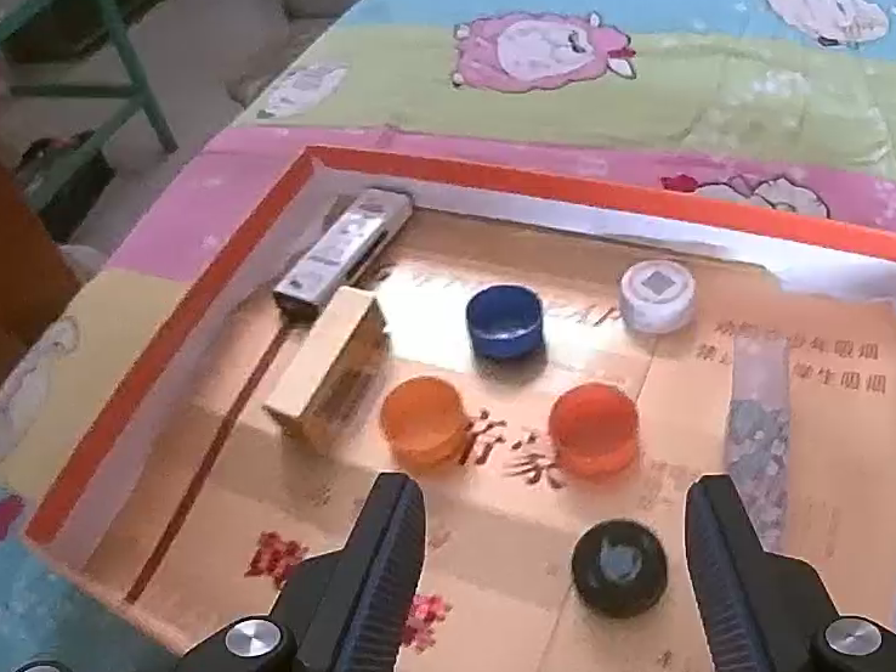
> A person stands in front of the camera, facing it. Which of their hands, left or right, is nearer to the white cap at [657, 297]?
left
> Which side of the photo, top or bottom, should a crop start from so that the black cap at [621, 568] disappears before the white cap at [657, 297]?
bottom
